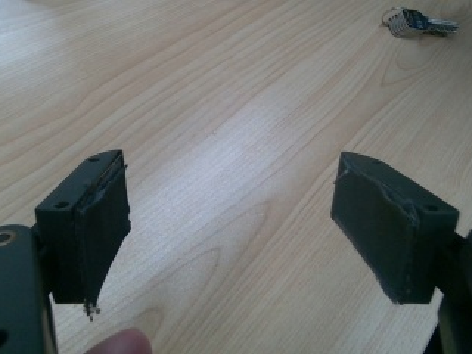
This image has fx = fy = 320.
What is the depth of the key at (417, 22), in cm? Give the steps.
Real span: about 6.1 cm
Opposite edges: (382, 22), (456, 22)
Span in pixels = 456 - 382 = 74 px
Depth = focal length * real span / span in pixels = 320 * 6.1 / 74 = 26.4 cm
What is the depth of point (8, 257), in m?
0.066
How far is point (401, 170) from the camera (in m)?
0.200
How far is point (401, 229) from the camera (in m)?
0.075
